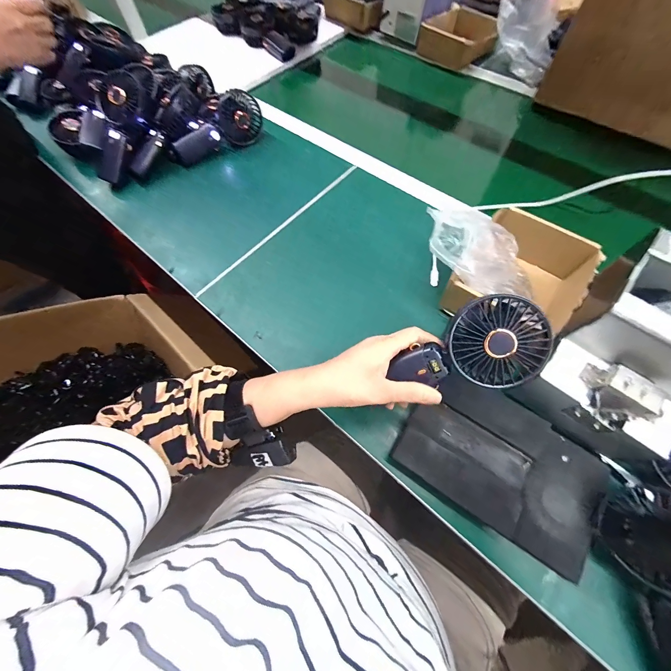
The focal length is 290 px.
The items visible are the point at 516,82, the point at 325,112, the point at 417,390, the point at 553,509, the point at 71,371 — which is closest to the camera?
the point at 417,390

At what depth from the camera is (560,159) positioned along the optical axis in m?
0.686

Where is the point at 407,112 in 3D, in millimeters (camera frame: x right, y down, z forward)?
(256, -796, 1019)

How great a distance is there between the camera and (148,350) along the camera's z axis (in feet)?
3.062

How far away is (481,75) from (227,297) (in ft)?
2.869

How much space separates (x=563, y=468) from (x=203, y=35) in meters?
1.361

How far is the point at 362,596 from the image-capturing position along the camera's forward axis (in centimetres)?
25.8

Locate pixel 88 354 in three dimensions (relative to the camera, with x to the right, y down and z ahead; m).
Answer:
(-0.772, 0.061, 0.893)

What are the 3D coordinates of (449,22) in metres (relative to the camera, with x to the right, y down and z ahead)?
(0.310, -0.850, 0.778)

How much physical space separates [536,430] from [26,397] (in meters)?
1.210

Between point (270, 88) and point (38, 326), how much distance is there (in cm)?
94.3

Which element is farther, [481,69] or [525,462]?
[481,69]

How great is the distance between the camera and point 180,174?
62.7cm

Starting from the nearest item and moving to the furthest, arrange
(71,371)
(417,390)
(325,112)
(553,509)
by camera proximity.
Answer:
(417,390)
(553,509)
(71,371)
(325,112)

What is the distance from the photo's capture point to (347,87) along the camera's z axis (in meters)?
0.960

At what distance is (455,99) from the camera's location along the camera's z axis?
0.891m

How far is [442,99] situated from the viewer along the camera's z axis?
2.982ft

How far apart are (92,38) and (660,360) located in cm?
120.3

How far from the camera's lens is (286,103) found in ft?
3.059

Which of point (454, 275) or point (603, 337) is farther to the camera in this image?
point (454, 275)

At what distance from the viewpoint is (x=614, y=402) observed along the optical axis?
0.919ft

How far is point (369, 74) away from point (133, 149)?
745 millimetres

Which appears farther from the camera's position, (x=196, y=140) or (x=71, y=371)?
(x=71, y=371)
